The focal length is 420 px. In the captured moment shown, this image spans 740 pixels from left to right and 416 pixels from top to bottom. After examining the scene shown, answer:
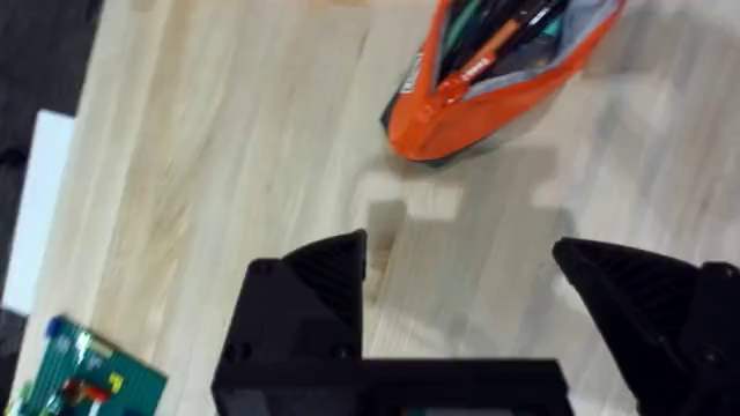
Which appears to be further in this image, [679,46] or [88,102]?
[88,102]

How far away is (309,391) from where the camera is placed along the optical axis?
0.11 meters

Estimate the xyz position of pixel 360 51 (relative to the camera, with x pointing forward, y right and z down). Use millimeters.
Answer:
(426, -7, -163)

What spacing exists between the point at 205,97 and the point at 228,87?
0.098 ft

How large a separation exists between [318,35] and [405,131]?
163mm

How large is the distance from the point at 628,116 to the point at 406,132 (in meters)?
0.20

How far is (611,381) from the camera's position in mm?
385

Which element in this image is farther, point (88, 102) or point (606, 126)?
point (88, 102)

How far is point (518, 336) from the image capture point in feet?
1.31

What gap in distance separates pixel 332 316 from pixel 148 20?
19.12 inches

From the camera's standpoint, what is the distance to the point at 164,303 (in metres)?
0.48

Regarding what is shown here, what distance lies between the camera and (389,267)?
1.392 feet

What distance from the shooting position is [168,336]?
477 mm

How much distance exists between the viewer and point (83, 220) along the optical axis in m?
0.50

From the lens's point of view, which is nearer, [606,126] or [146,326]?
[606,126]

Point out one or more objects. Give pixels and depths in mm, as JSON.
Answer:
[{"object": "green board", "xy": [81, 370], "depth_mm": 492}, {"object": "pens", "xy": [500, 41], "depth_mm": 363}]

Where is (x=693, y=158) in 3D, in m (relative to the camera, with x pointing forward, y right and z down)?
(0.369, 0.286, -0.047)

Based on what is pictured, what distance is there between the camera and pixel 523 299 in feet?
1.31
